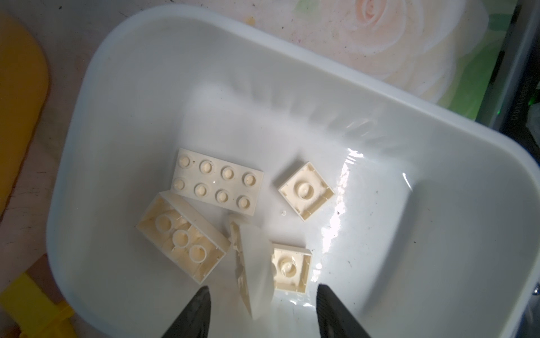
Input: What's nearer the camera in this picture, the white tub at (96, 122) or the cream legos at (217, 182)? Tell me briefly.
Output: It looks like the white tub is nearer.
